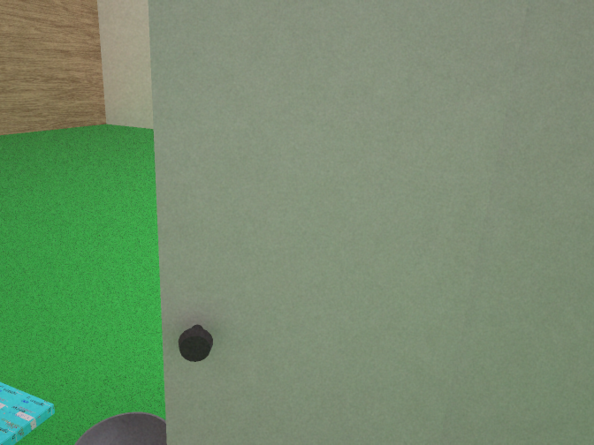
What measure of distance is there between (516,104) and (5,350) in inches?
35.01

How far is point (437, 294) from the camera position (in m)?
0.398

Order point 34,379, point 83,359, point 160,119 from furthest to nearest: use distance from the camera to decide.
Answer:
point 83,359
point 34,379
point 160,119

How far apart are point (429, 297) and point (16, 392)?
64.3 cm

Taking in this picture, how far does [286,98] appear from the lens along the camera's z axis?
1.063ft

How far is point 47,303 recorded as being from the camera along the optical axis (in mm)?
958

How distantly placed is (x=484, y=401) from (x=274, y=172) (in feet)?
1.045

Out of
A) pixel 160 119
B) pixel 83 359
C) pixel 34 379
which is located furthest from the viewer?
pixel 83 359

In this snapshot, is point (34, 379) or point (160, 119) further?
point (34, 379)

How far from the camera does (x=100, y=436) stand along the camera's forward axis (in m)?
0.595

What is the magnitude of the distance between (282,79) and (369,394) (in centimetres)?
29.7

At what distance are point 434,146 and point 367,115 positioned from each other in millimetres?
62

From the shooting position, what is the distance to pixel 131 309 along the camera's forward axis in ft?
3.134

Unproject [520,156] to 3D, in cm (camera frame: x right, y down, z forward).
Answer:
(18.5, -5.5, 37.0)

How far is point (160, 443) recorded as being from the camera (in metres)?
0.599

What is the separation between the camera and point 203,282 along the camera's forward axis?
0.360 metres

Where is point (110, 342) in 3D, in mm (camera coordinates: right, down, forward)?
(-357, 229, 837)

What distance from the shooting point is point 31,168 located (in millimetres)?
2180

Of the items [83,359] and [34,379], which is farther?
[83,359]

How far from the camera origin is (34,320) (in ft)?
2.927

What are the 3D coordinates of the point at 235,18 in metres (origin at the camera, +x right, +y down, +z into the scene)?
(-0.042, -0.140, 0.302)

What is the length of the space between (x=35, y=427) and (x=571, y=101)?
0.762 m
